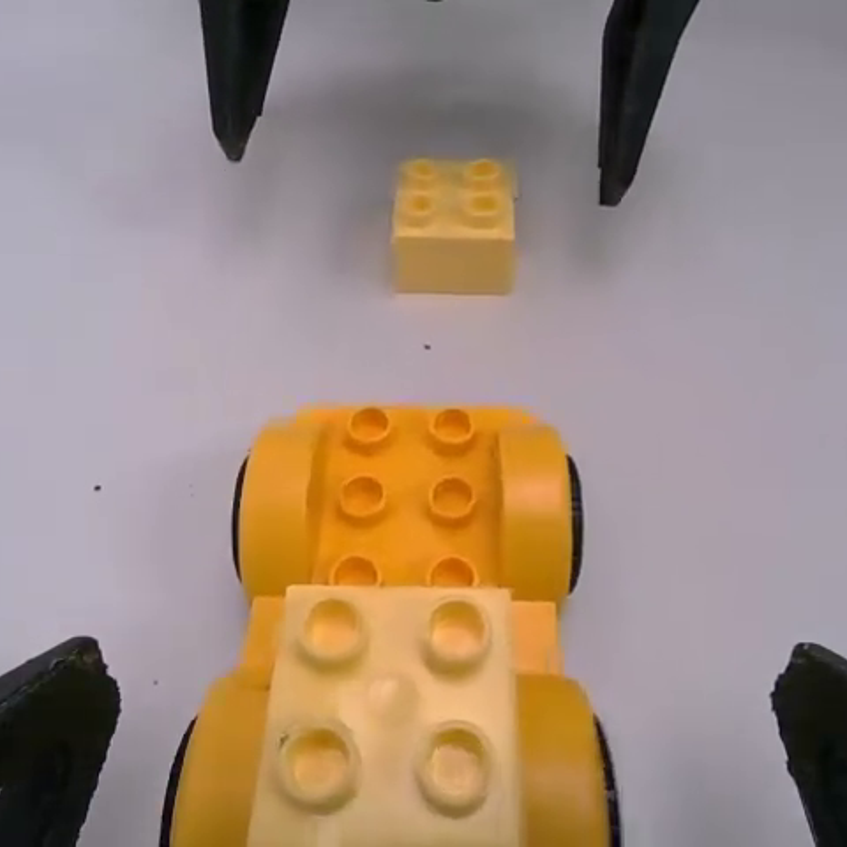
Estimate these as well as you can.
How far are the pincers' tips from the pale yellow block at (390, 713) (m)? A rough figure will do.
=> About 0.01 m.
